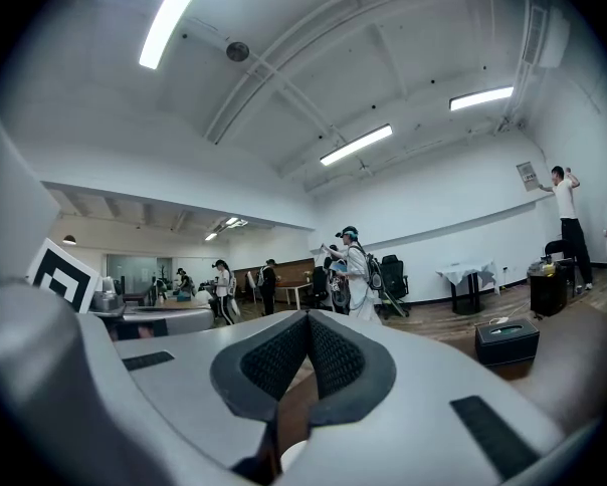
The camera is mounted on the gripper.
Question: How far from the camera would you say pixel (x=191, y=264) is? A rough figure will do.
Answer: roughly 5.8 m

Question: How far from the camera would you say pixel (x=237, y=208) is? A rough figure will do.
Answer: roughly 2.4 m

Question: How far from the camera would you say pixel (x=314, y=246) is? A rough figure will do.
Answer: roughly 4.1 m

